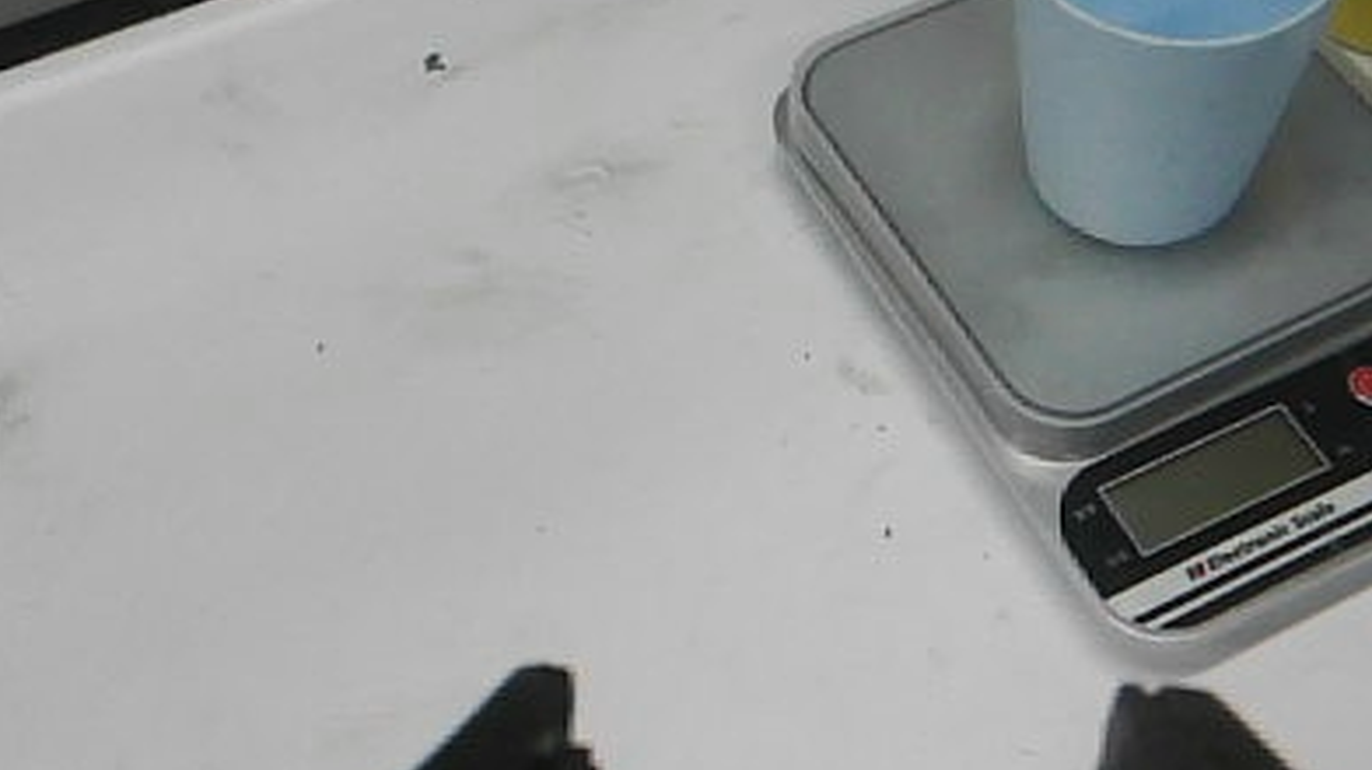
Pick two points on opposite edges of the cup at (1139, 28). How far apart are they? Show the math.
Physical size ≈ 6.7 cm
Edge pixels: (1016, 28), (1324, 28)
Size in pixels = 1324 - 1016 = 308 px
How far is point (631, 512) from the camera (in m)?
0.435
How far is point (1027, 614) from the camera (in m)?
0.418
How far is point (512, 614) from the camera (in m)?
0.419
